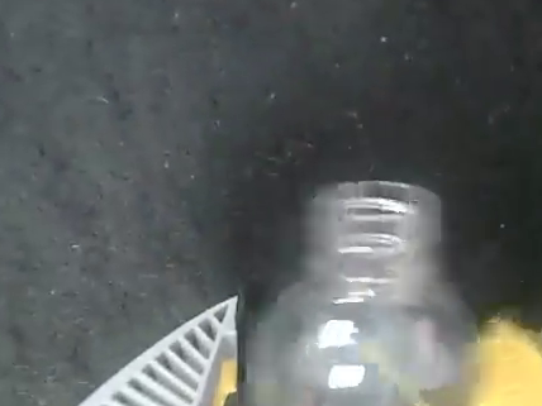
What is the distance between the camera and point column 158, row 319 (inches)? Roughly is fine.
5 in
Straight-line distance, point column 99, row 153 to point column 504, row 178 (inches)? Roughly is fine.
3 in
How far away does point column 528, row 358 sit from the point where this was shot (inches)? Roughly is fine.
4 in
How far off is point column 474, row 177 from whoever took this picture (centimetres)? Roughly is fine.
11 cm
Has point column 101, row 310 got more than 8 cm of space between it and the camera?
yep
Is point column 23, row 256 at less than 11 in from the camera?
yep
